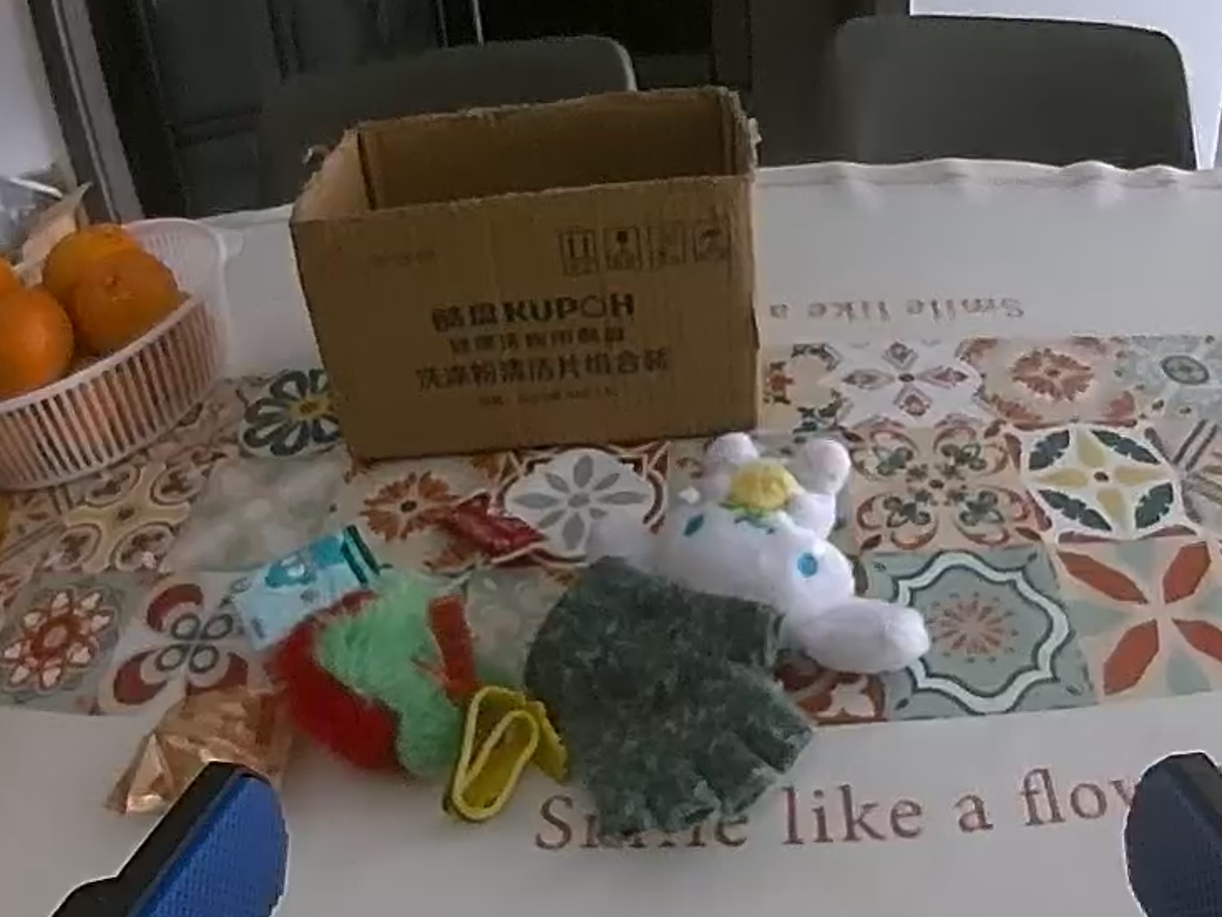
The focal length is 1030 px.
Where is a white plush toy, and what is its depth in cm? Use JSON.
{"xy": [747, 530], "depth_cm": 41.2}
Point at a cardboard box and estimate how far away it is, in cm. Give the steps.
Pixel: (507, 276)
Edges: (303, 291), (752, 258)
Apparent size = √((752 − 303)² + (291 − 258)²) = 450 px
Actual size ≈ 22.5 cm
Distance from the camera = focal length × actual size / apparent size = 1030 × 22.5 / 450 = 51.5 cm
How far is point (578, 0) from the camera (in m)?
1.875
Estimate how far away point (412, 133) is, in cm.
57.7
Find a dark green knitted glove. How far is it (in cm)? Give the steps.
Pixel: (654, 680)
Edges: (566, 746), (777, 633)
Apparent size = √((777 − 566)² + (746 − 633)²) = 239 px
Actual size ≈ 9.3 cm
Distance from the camera = focal length × actual size / apparent size = 1030 × 9.3 / 239 = 40.1 cm
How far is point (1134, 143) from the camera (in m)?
0.878
